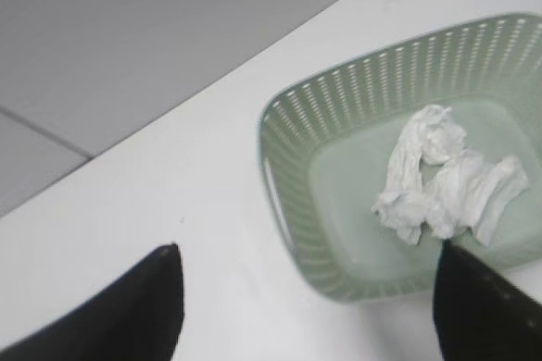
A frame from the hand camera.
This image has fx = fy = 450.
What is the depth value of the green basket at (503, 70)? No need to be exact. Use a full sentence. The estimated depth of the green basket from the camera is 34 cm.
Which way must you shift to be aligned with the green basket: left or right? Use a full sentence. Aligning the TCP with the green basket requires a shift to the right.
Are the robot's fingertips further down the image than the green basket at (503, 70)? Yes.
